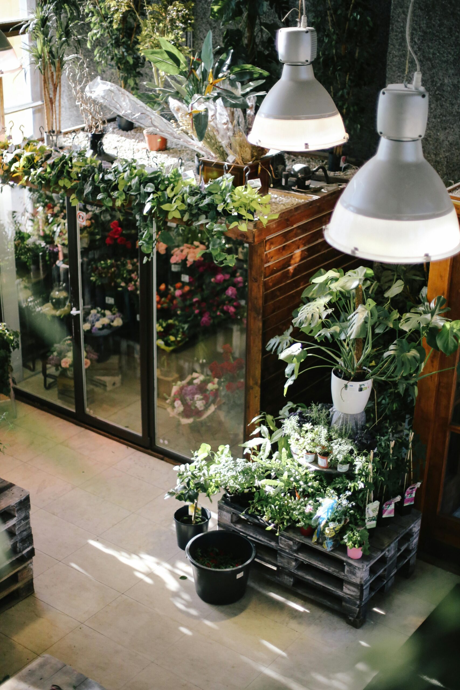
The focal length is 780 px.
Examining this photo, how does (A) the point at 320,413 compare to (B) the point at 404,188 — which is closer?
(B) the point at 404,188

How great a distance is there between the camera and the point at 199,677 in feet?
13.8

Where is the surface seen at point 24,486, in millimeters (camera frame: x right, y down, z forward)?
(-1525, 1051, 5809)

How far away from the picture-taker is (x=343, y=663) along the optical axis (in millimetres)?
4324

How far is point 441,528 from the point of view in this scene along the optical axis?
199 inches

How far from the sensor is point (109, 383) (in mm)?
6340

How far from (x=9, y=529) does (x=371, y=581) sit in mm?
2144

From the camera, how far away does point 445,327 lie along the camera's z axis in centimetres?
425

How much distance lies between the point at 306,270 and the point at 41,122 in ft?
9.80

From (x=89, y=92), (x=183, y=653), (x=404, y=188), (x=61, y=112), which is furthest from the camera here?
(x=61, y=112)

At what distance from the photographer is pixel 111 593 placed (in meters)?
4.84

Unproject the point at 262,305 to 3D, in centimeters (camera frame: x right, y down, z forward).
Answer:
(21, -25, 505)

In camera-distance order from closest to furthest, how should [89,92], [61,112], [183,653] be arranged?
[183,653] → [89,92] → [61,112]

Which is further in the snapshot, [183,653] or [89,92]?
[89,92]

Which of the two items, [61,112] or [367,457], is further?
[61,112]

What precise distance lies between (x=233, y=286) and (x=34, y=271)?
2103 mm

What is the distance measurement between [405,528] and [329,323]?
1.32 metres

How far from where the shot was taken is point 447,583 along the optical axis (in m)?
4.93

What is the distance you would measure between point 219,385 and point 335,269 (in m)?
1.16

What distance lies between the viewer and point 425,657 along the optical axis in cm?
422

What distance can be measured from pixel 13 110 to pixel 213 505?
3695 mm

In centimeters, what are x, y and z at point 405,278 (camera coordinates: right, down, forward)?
(116, -44, 521)

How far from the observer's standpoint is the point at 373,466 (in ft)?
14.8
